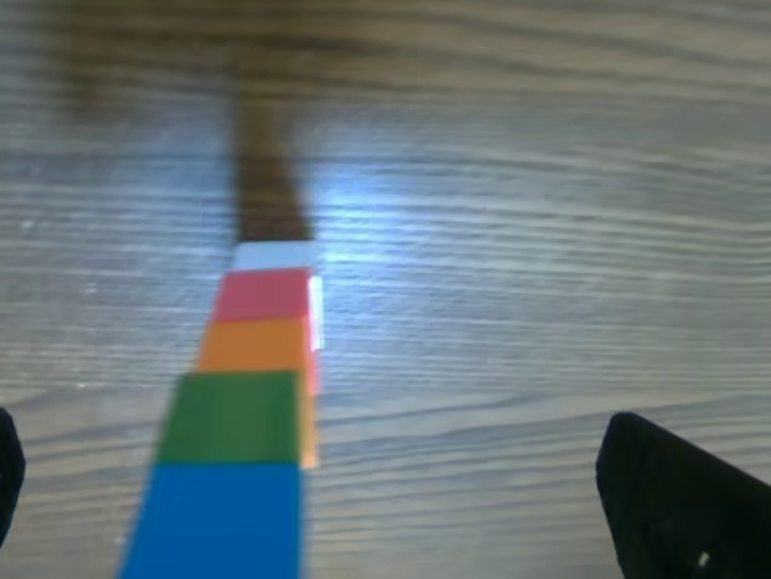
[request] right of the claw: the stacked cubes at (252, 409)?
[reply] No
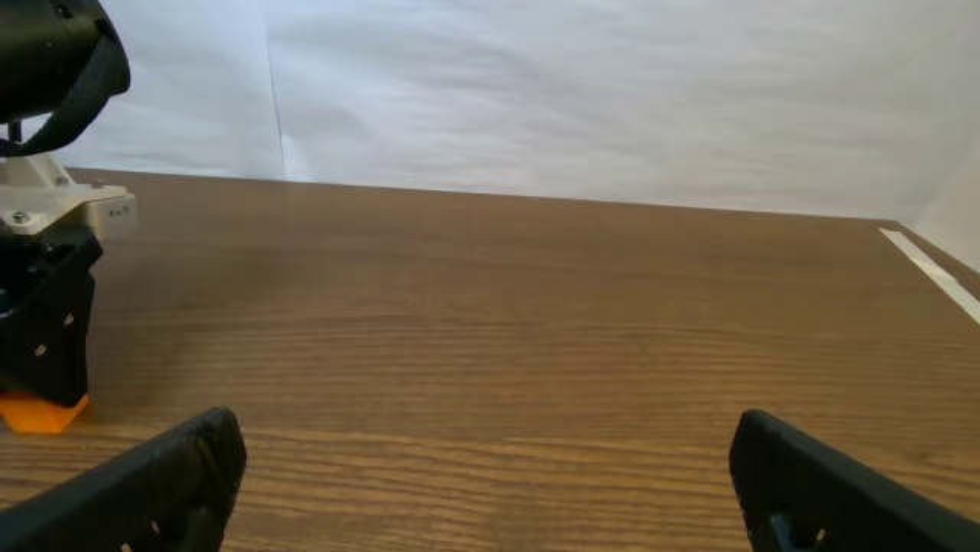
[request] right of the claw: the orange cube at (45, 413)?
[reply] No
